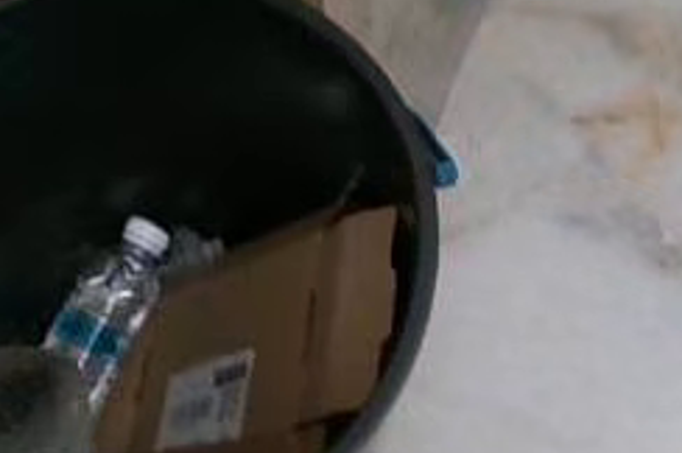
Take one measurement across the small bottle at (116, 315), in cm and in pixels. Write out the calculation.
Physical size ≈ 4.8 cm
Endpoints: (73, 294), (141, 327)
Apparent size = √((141 − 73)² + (327 − 294)²) = 76 px
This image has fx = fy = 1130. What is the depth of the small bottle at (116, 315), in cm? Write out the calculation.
Depth = focal length × physical size / apparent size = 1130 × 4.8 / 76 = 71.4 cm
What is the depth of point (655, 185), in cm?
75.9
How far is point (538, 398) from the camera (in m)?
0.72
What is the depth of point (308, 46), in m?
0.53
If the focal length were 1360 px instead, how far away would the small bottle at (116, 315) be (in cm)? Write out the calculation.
Depth = focal length × physical size / apparent size = 1360 × 4.8 / 76 = 85.9 cm
